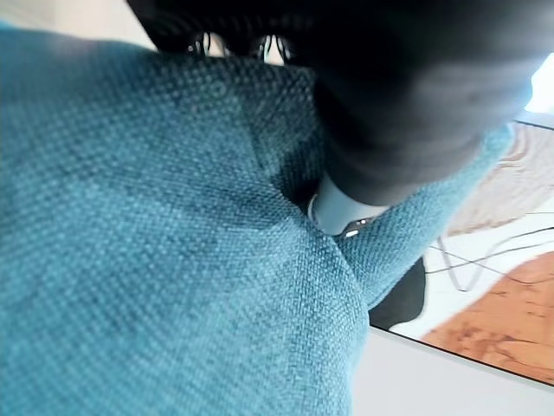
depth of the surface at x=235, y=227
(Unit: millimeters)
90
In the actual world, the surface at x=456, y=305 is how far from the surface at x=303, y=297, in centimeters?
70.2
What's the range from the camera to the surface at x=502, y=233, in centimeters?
60.9
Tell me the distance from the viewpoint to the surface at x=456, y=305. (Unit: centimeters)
64.9
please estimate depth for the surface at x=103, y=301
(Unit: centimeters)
7.0
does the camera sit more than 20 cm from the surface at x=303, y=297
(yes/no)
no
